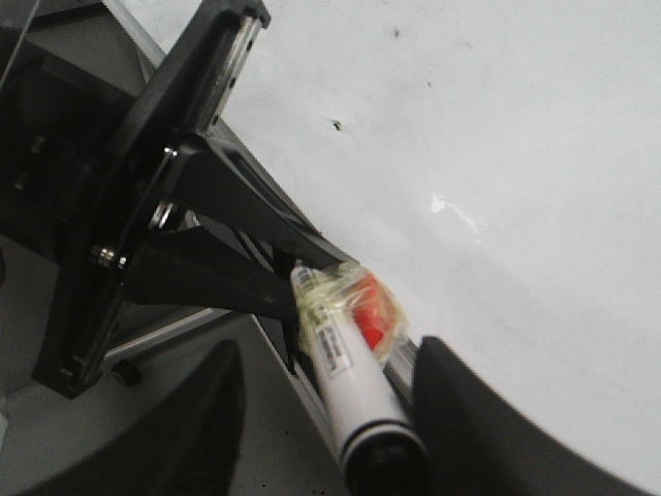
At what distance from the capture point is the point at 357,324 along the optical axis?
13.1 centimetres

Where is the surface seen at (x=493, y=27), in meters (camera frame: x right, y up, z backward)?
(0.088, 0.116, -0.282)

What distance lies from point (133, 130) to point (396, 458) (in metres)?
0.12

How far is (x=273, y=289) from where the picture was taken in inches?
6.69

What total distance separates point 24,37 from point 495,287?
0.21 m

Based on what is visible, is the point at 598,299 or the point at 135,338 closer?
the point at 598,299

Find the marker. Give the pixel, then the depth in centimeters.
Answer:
(351, 382), 10.5 centimeters

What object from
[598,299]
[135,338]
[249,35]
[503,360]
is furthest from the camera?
[135,338]

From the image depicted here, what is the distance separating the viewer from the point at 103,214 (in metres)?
0.16

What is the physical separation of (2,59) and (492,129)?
218 mm

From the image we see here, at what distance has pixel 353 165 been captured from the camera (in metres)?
0.33

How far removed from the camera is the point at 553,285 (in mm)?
231

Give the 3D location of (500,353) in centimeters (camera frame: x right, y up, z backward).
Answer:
(7.9, -5.5, -24.1)

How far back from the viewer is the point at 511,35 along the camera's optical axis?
274 mm

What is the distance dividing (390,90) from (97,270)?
218 mm

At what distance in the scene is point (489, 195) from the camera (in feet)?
0.86

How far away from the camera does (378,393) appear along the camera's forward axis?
0.10 metres

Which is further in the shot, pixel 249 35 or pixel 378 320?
pixel 249 35
